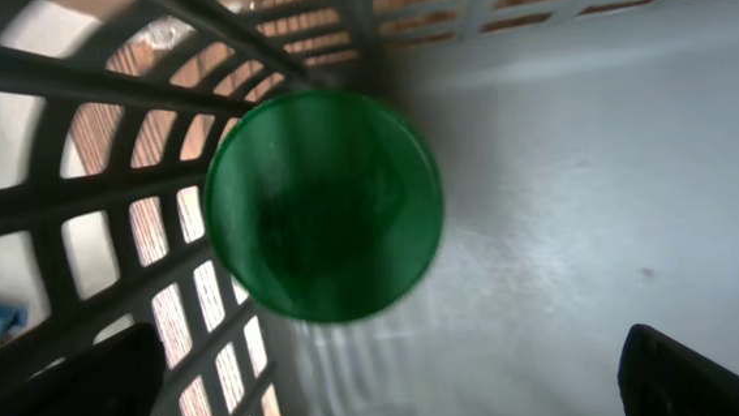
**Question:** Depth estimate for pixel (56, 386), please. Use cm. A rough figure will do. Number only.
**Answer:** 7

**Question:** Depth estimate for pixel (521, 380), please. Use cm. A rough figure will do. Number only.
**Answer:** 21

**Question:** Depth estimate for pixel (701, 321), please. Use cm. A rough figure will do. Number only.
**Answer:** 20

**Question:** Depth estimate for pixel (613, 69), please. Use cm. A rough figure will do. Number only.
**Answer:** 18

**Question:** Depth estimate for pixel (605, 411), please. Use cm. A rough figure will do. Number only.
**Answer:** 21

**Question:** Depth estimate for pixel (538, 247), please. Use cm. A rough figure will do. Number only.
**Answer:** 20

